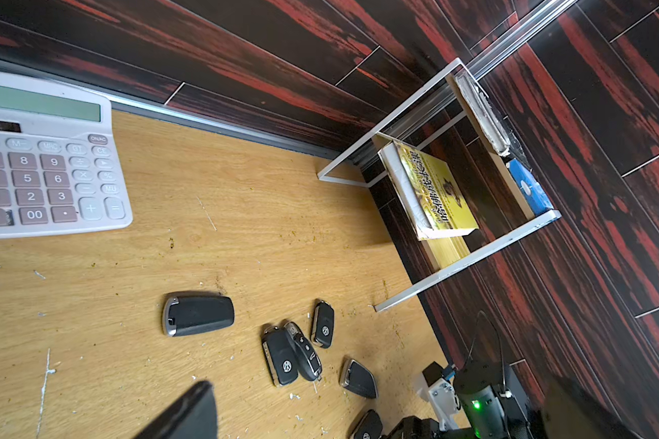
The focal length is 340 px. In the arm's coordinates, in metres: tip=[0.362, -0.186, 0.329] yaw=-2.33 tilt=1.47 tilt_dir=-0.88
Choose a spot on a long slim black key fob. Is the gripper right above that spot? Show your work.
Long slim black key fob: at (193, 313)
Where the gripper would land: below the image
Error right in the image ~ 0.026 m
Error up in the image ~ 0.191 m
Image right, in the arm's axes = (cos(yaw), sin(yaw)) = (cos(-2.33), sin(-2.33)) = (-0.688, -0.725)
Image up, in the arm's axes = (-sin(yaw), cos(yaw)) = (0.725, -0.688)
Move = error right * image right + error up * image up = 0.026 * (-0.688, -0.725) + 0.191 * (0.725, -0.688) = (0.121, -0.150) m
Goal = tip + move = (0.362, -0.186) + (0.121, -0.150) = (0.483, -0.336) m
Length of the move = sqrt(0.121**2 + (-0.150)**2) = 0.193 m
Lined up (within 0.02 m)? 0.193 >= 0.02, so no
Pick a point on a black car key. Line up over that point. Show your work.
Black car key: at (322, 328)
Where the gripper would land: below the image
Error right in the image ~ 0.203 m
Error up in the image ~ 0.264 m
Image right, in the arm's axes = (cos(yaw), sin(yaw)) = (cos(-2.33), sin(-2.33)) = (-0.688, -0.725)
Image up, in the arm's axes = (-sin(yaw), cos(yaw)) = (0.725, -0.688)
Move = error right * image right + error up * image up = 0.203 * (-0.688, -0.725) + 0.264 * (0.725, -0.688) = (0.052, -0.329) m
Goal = tip + move = (0.362, -0.186) + (0.052, -0.329) = (0.414, -0.515) m
Length of the move = sqrt(0.052**2 + (-0.329)**2) = 0.333 m
Lined up to begin with (within 0.02 m)? 0.333 >= 0.02, so no
